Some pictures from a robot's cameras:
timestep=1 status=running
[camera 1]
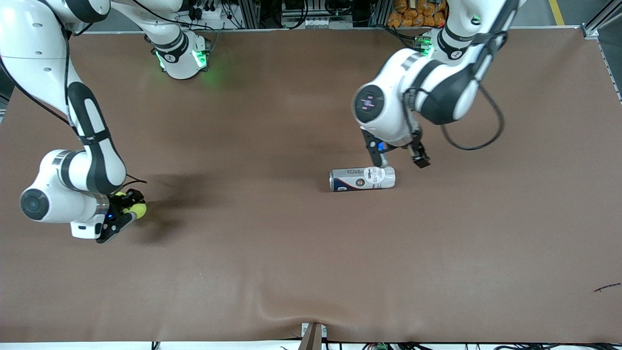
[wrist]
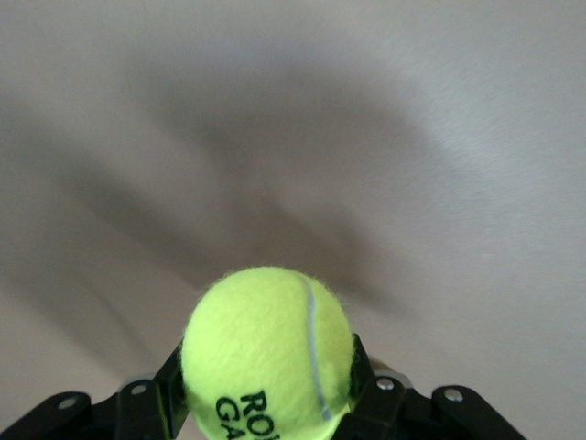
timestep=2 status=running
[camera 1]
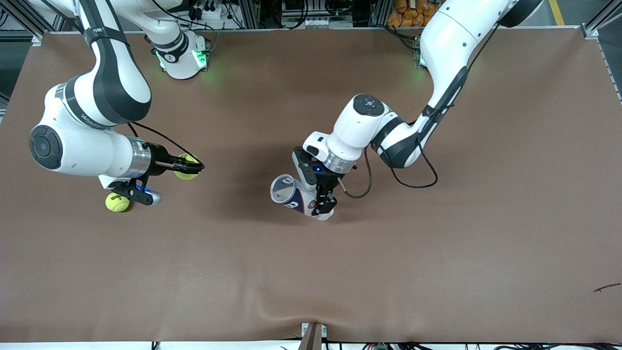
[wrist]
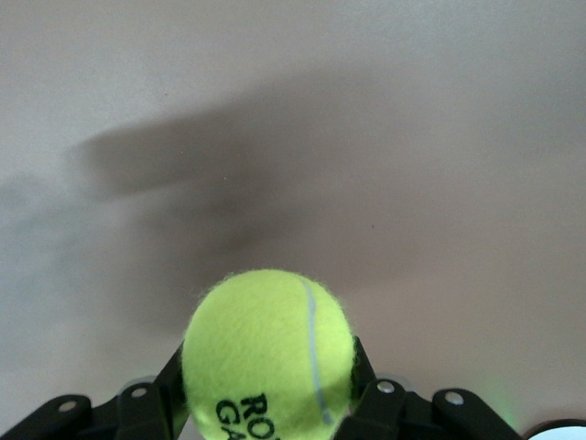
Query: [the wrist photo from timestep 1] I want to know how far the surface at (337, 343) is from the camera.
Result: Roughly 11.7 cm from the viewpoint.
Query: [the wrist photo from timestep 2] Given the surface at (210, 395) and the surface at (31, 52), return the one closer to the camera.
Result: Closer: the surface at (210, 395)
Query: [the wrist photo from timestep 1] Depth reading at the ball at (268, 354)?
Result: That's 10.6 cm.
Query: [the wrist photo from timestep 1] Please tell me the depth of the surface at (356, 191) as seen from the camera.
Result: The camera is 17.3 cm from the surface at (356, 191).
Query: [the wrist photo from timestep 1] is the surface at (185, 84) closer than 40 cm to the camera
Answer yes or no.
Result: yes
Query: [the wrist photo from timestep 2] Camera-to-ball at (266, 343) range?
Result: Close to 10.6 cm.
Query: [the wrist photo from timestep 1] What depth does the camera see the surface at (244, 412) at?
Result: I'd say 10.4 cm.
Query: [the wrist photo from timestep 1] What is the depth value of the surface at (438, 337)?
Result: It's 18.6 cm away.
